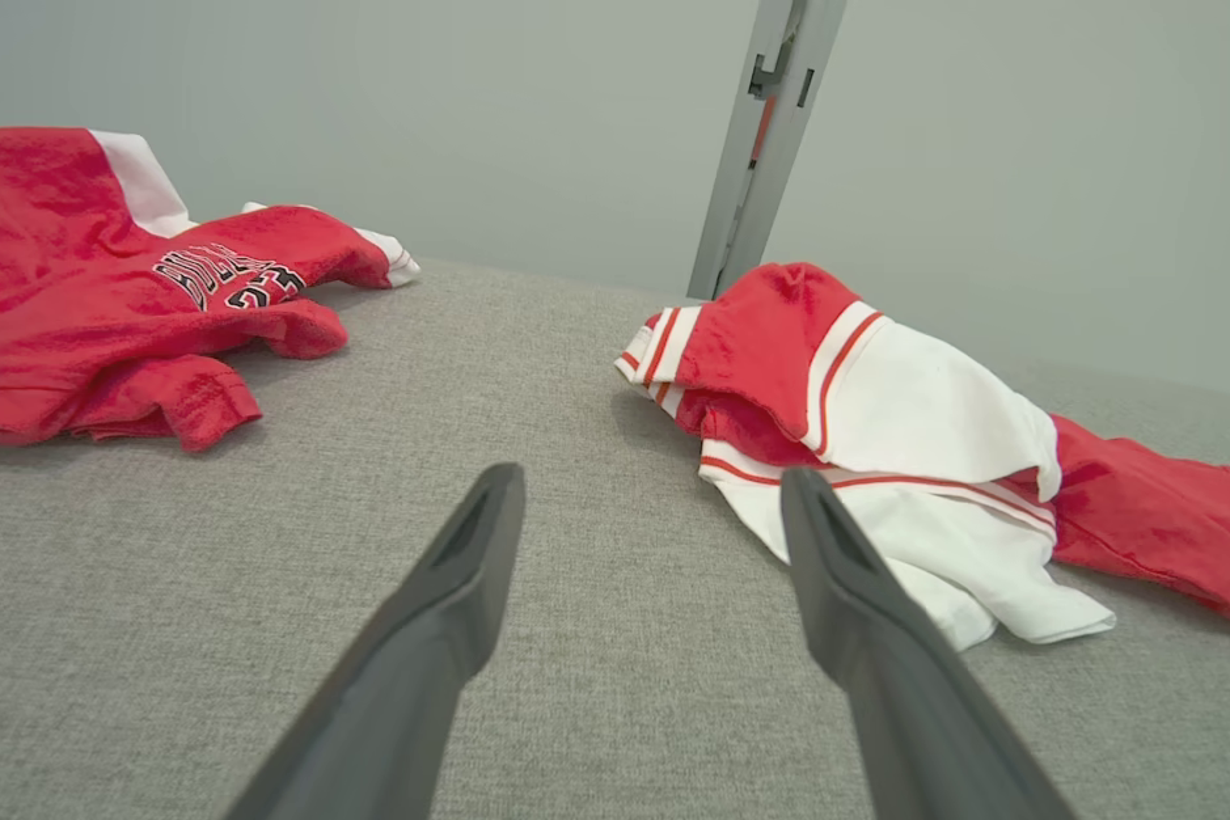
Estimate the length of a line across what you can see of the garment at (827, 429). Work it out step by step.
True size ~ 18.8 cm
Opposite edges: (647, 323), (1047, 559)
Size in pixels = sqrt((1047 - 647)**2 + (559 - 323)**2) = 464 px
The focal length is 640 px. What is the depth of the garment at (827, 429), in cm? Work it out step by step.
Distance from the camera = focal length * true size / size in pixels = 640 * 18.8 / 464 = 25.9 cm
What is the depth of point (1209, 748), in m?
0.21
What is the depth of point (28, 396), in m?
0.20
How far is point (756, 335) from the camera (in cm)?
26.4
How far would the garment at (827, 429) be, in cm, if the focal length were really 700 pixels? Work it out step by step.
Distance from the camera = focal length * true size / size in pixels = 700 * 18.8 / 464 = 28.4 cm
